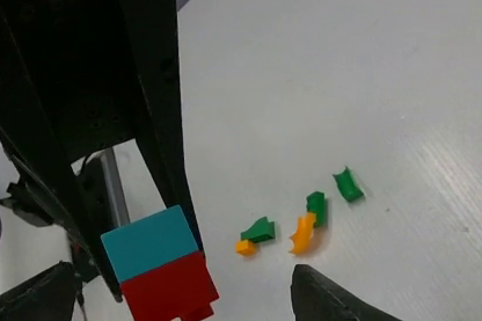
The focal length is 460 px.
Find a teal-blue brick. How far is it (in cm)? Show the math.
Position in the image: (156, 240)
Opposite edges: (110, 259), (188, 226)
Span in pixels = √((188 - 110)² + (259 - 226)²) = 85 px
True span ≈ 3.1 cm
Distance = focal length × true span / span in pixels = 460 × 3.1 / 85 = 16.8 cm
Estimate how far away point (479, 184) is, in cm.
35.5
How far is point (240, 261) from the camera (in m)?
0.477
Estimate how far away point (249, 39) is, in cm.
59.4
